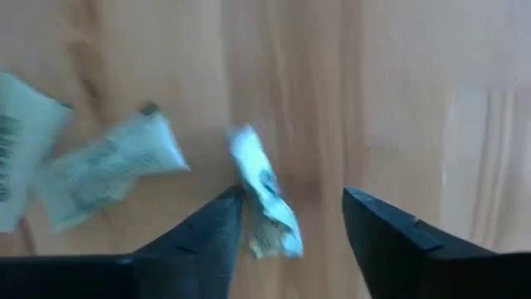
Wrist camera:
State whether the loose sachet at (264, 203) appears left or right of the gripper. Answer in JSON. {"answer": "left"}
